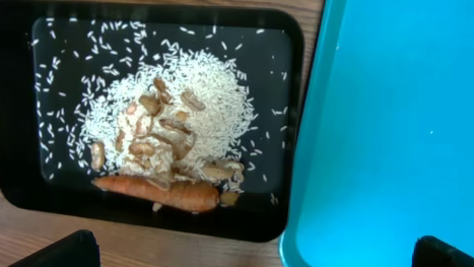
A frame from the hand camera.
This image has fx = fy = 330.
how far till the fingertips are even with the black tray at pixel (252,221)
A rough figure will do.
17 centimeters
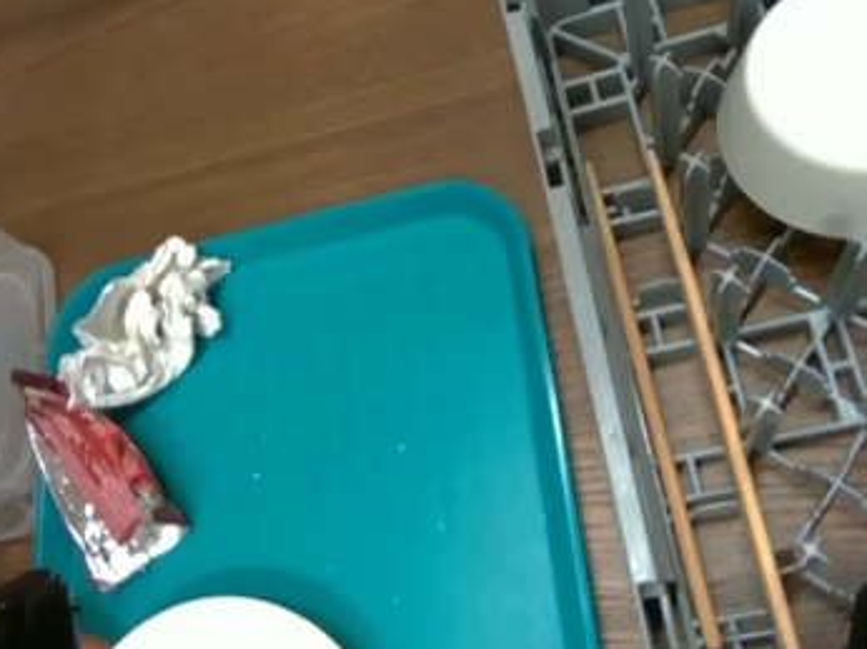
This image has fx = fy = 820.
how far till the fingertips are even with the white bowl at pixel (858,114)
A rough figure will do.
26 centimeters
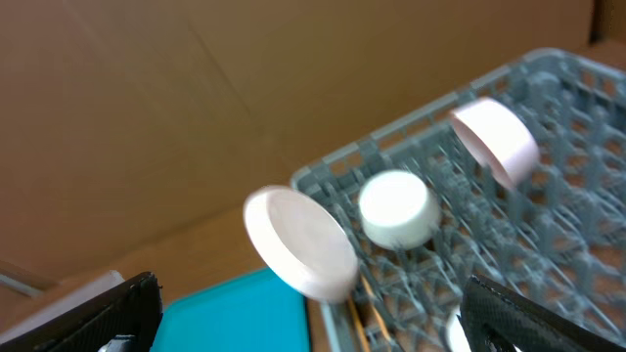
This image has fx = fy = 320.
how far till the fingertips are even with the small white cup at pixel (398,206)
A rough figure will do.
31 centimeters
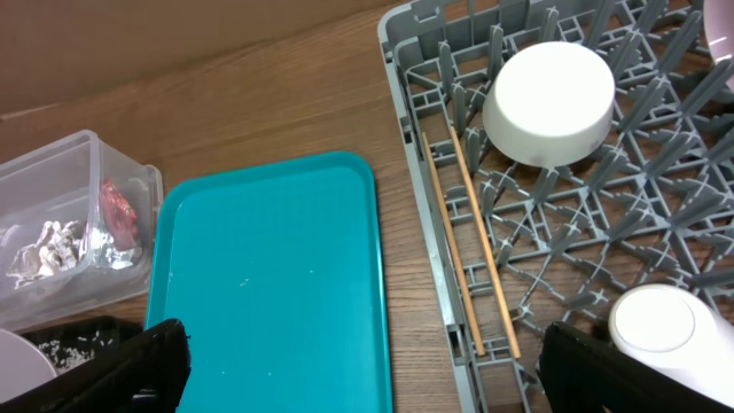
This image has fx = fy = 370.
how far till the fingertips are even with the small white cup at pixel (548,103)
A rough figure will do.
26 centimeters
